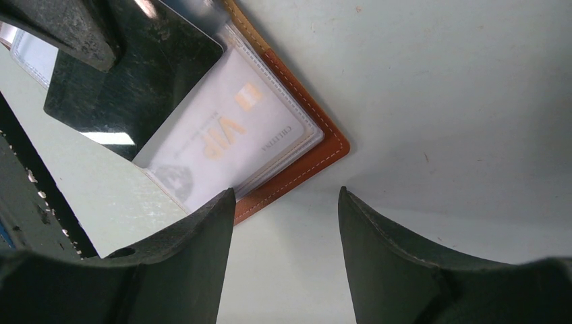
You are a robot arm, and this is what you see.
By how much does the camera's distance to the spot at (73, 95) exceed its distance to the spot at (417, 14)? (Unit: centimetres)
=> 2.6 cm
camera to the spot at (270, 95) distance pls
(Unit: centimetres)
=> 12.2 cm
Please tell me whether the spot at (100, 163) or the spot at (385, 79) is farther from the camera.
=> the spot at (100, 163)
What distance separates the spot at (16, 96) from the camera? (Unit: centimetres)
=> 16.5 cm
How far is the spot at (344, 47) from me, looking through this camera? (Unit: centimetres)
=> 11.8 cm
